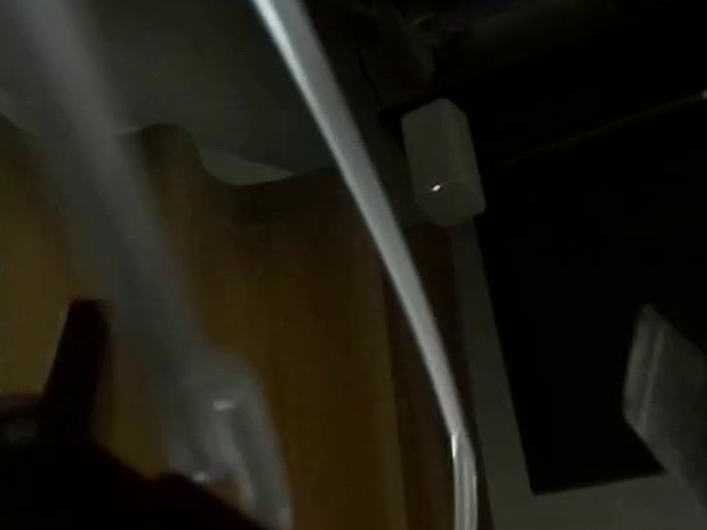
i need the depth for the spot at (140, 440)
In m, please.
I'd say 1.271 m.

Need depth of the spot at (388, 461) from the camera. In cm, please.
Roughly 145.8 cm from the viewpoint.

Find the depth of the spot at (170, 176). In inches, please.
56.1 in.

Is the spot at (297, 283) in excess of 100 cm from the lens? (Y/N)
Y.

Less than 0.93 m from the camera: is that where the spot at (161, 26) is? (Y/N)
N.

